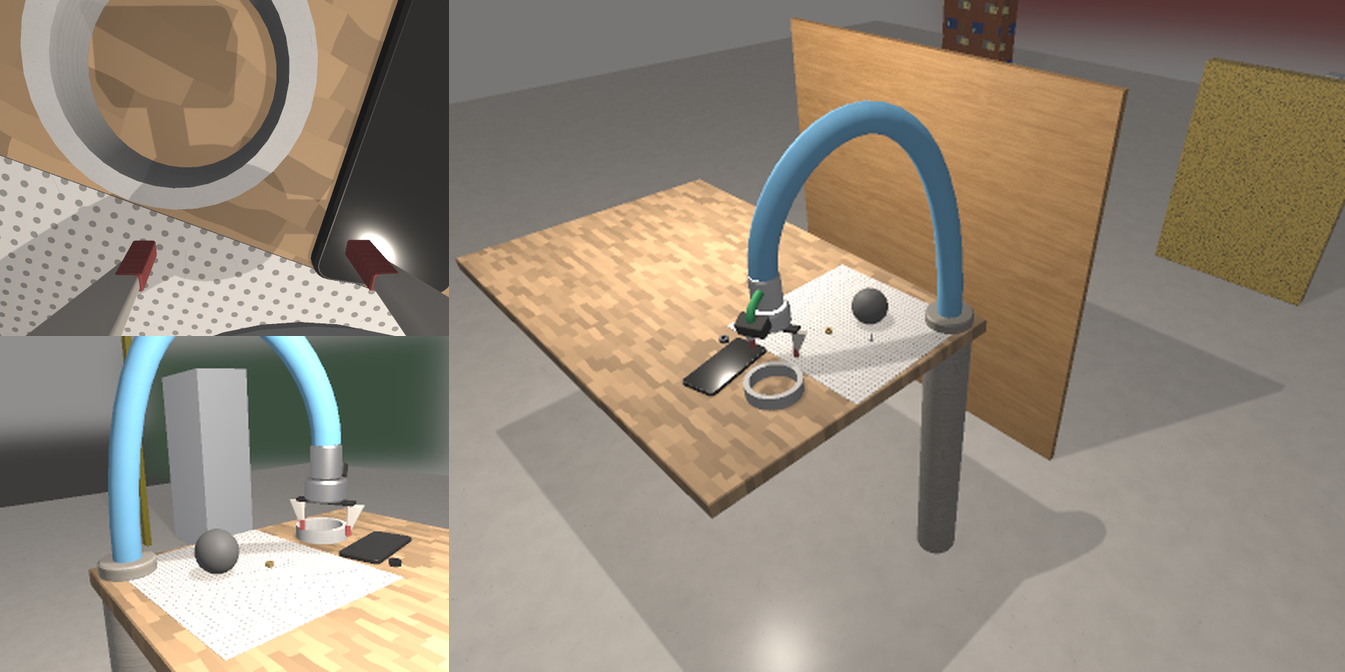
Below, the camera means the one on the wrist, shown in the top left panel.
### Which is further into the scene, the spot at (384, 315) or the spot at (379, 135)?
The spot at (384, 315)

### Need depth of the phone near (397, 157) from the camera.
107 mm

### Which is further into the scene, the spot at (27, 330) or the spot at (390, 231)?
The spot at (27, 330)

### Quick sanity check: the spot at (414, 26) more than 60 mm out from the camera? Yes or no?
Yes

